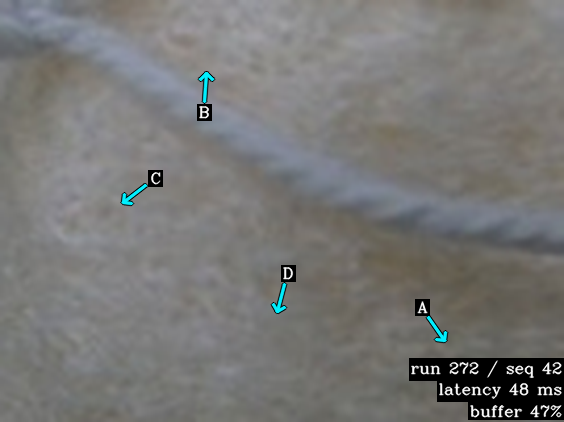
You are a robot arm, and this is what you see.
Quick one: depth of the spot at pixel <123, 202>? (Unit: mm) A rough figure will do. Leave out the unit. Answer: 63
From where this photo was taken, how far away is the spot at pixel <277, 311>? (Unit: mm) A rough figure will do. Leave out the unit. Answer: 62
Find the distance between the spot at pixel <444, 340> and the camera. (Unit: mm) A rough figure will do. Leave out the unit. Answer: 64
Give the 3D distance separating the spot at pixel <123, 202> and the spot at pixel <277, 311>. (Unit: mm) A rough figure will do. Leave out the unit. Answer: 13
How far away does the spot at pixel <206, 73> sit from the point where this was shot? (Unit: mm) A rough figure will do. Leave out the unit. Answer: 62
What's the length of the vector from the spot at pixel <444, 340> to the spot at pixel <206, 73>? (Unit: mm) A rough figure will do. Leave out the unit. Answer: 24
